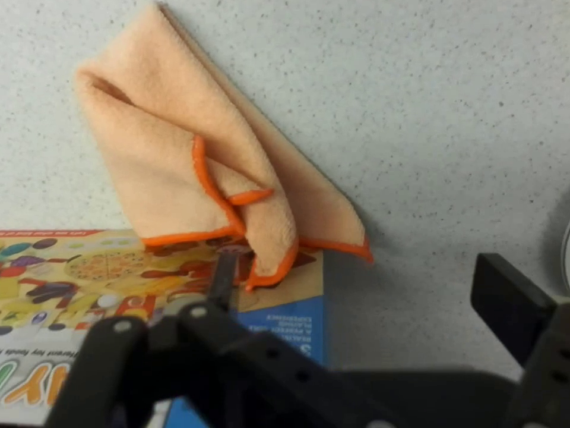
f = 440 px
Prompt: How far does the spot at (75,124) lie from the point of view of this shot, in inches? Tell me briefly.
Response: Maybe 11.0 inches.

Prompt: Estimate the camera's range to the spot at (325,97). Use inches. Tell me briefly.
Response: Depth: 10.1 inches.

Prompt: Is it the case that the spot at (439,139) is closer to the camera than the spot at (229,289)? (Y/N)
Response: N

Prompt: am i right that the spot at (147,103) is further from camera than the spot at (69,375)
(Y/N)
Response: Y

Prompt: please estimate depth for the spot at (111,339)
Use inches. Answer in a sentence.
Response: It's about 4.0 inches away.

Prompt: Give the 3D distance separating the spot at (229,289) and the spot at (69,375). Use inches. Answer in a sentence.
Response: It comes to 2.0 inches.

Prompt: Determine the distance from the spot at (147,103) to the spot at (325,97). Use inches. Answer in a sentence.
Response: It comes to 4.0 inches.

